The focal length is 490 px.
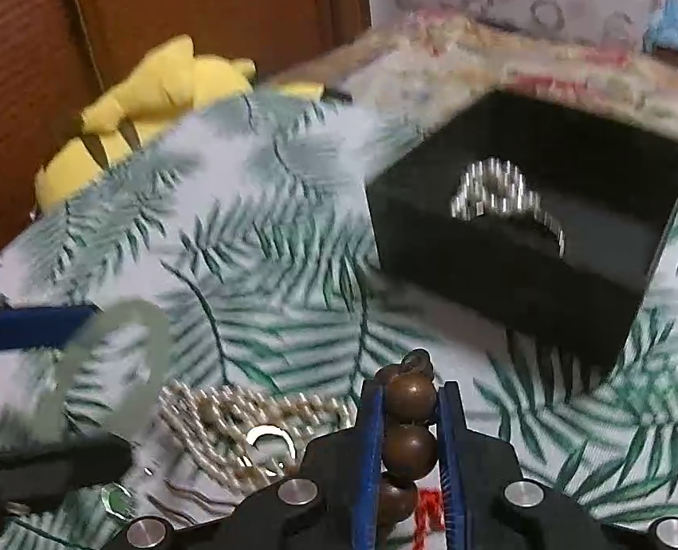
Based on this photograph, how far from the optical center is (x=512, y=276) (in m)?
0.189

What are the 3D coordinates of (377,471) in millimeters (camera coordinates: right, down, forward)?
(7, 38, 90)

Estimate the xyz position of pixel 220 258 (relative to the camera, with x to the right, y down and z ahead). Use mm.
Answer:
(-71, -10, 288)

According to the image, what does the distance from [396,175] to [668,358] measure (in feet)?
0.506

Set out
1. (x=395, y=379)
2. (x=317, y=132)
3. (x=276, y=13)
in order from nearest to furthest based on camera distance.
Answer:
(x=395, y=379) → (x=317, y=132) → (x=276, y=13)

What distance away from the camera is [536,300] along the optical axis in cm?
18.8

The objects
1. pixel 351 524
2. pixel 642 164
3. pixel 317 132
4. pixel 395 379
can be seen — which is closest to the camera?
pixel 351 524

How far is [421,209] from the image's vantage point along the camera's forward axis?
0.201 meters

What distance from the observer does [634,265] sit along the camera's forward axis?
0.733 feet

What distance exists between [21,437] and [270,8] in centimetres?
119.4

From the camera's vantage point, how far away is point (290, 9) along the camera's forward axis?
3.883 feet

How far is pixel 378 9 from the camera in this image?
7.275ft

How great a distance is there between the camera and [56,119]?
0.842 meters

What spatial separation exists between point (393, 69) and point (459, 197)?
0.954 meters

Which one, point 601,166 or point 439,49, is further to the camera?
point 439,49

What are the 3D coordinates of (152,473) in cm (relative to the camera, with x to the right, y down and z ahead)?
(-8.5, 8.6, 19.4)

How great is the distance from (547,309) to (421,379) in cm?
9.6

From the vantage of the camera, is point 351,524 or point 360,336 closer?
point 351,524

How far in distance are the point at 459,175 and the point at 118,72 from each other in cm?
89.1

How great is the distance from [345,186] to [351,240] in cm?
5.6

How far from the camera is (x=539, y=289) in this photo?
0.183m

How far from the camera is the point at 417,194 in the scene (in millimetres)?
248
